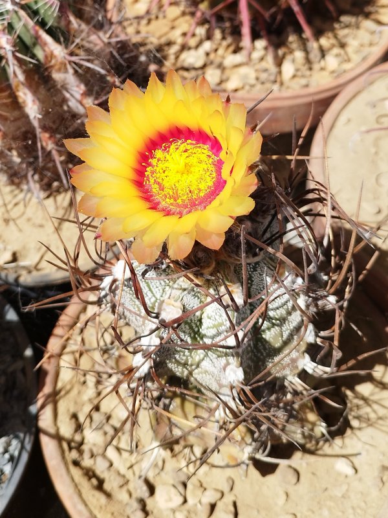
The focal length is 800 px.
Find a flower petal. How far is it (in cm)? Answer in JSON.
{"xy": [119, 207], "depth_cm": 25.7}
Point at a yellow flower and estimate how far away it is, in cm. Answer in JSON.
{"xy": [166, 166], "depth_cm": 27.7}
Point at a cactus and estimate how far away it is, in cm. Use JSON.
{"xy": [208, 265], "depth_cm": 29.0}
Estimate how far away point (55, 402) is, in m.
0.381
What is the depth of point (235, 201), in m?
0.249
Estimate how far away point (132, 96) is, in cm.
26.6
